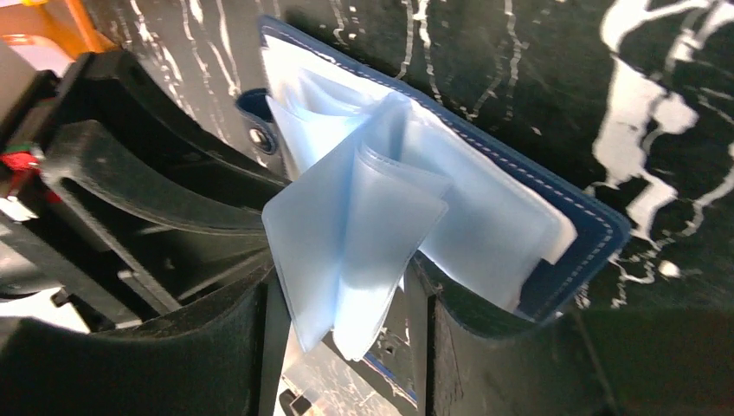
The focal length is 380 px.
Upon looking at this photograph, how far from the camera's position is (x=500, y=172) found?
0.114 meters

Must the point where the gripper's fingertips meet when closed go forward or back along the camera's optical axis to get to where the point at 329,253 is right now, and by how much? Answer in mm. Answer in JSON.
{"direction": "back", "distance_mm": 18}

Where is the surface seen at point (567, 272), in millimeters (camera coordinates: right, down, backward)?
(62, 19, -115)

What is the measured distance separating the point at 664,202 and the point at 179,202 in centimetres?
14.8

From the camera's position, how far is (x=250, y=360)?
3.49 inches

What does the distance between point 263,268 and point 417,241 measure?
1.97 inches

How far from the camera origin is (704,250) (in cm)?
9.2

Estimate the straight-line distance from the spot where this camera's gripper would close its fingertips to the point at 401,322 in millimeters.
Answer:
106

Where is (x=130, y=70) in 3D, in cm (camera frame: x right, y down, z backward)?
(-8.9, -5.3, -14.0)

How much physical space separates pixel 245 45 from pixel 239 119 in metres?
0.063

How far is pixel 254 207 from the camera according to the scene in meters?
0.180

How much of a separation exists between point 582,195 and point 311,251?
0.273ft

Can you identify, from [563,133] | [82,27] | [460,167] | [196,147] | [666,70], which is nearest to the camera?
[666,70]

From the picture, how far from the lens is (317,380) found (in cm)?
53.0

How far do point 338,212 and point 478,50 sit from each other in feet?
0.210

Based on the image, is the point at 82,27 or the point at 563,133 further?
the point at 82,27

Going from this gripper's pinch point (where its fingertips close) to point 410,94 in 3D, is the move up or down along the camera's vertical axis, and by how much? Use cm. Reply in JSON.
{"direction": "up", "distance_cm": 5.7}

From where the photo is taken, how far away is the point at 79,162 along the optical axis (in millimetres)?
104

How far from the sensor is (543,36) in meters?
0.092

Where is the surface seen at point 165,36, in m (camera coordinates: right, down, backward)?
(-0.142, -0.123, -0.261)

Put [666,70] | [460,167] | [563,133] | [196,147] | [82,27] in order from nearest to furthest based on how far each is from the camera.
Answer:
[666,70] → [563,133] → [460,167] → [196,147] → [82,27]

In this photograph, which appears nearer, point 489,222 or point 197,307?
point 197,307

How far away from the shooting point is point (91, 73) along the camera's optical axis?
0.435ft

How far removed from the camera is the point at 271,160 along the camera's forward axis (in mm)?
244

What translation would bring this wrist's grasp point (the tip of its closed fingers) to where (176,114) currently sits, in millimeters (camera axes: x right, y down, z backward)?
(-72, -58, -7)

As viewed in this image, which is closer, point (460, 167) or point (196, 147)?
point (460, 167)

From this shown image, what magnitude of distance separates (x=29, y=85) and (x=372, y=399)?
0.358 m
